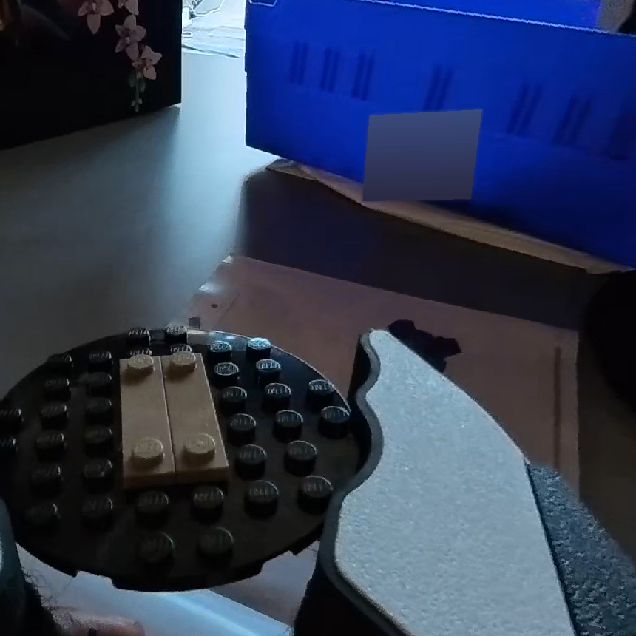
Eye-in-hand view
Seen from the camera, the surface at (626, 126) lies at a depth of 0.340 meters.
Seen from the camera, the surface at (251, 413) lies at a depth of 0.112 meters.
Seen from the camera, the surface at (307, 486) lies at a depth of 0.096 meters.
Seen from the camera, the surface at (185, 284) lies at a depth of 0.314 meters.
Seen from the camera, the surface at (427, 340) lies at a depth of 0.304 meters.
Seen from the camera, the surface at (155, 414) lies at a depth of 0.105 meters.
